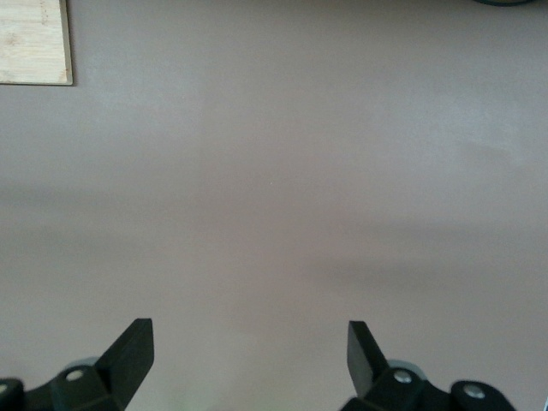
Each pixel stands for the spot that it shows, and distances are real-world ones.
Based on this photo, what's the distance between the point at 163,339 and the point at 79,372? Roughly 59.0 cm in a straight line.
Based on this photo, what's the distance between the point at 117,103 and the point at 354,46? Roughly 41.1 cm in a straight line.
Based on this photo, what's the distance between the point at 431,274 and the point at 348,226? Roughly 19.0 cm in a straight line.
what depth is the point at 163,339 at Close to 65.5 cm.
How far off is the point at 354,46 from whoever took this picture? Roughly 54.9 cm.
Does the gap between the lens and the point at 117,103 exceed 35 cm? Yes.
